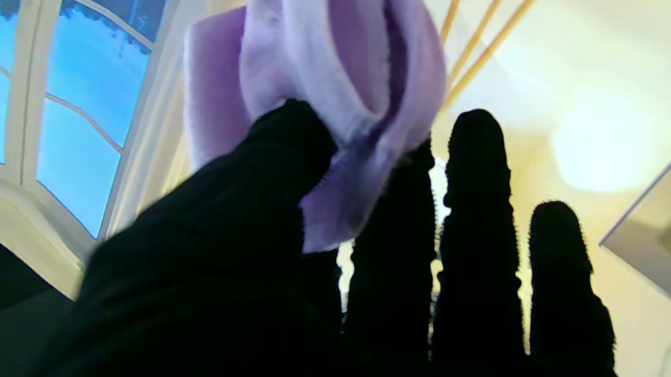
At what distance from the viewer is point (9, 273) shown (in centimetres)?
296.9

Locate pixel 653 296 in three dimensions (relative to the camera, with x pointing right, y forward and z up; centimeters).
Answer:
(42.6, 46.2, -14.6)

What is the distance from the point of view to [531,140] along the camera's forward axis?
1.672 feet

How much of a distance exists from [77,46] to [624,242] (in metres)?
0.964

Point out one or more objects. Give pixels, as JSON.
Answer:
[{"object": "sock", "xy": [337, 71]}]

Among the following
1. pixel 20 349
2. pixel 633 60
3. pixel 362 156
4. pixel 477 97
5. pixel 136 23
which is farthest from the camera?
pixel 20 349

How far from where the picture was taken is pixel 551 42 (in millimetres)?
469

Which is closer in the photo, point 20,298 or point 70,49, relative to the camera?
point 70,49

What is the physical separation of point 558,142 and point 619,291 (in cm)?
22.4

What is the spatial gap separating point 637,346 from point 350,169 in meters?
0.604

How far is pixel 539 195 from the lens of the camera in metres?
0.520

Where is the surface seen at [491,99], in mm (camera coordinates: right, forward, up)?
(225, 527, 129)

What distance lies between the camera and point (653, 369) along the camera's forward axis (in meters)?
0.478

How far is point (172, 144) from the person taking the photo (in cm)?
71.5

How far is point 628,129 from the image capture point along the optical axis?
0.441 meters

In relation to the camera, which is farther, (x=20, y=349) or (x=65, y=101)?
(x=20, y=349)

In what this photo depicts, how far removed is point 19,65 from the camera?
807 mm

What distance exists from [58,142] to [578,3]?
949 mm
